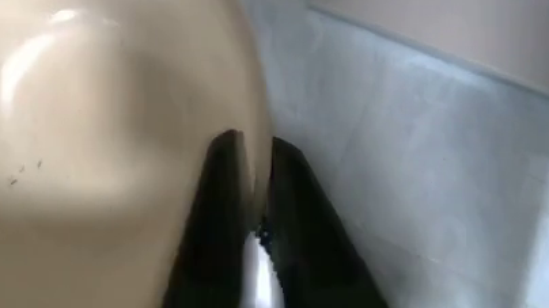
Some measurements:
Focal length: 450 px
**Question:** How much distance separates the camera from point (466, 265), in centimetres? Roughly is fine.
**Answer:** roughly 65 centimetres

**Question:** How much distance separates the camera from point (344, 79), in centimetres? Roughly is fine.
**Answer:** roughly 65 centimetres

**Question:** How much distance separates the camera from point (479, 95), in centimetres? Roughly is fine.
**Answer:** roughly 64 centimetres

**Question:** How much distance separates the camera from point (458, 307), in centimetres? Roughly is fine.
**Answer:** roughly 65 centimetres

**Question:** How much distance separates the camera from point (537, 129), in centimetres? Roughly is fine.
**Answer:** roughly 63 centimetres

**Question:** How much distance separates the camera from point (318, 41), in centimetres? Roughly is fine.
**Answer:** roughly 65 centimetres

